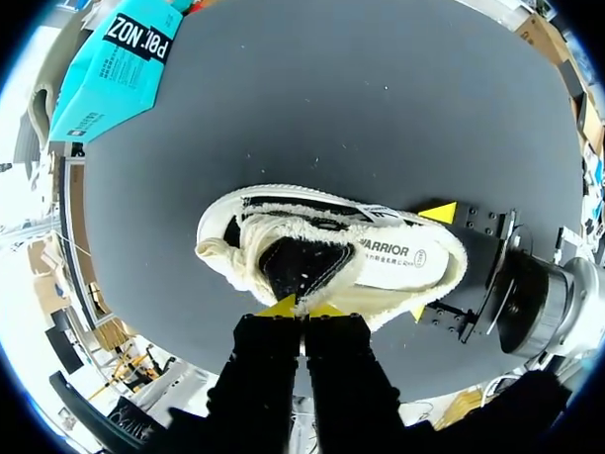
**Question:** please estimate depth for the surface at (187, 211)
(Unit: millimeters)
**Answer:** About 242mm

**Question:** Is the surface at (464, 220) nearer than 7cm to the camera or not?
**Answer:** No

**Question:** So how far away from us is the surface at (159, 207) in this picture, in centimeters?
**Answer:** About 25.4cm

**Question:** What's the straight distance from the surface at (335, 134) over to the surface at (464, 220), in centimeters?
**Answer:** About 14.6cm

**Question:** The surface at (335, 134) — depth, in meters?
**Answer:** About 0.191m

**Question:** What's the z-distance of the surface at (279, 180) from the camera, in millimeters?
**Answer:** About 211mm

